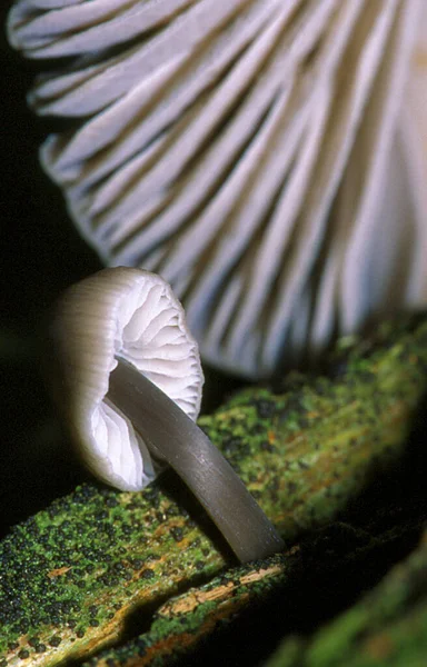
In reality, the mushroom stem @ [195, 464] is 0.003 metres wide.
Based on the photo, the length of the mushroom @ [145, 398] is estimated at 0.020 metres.
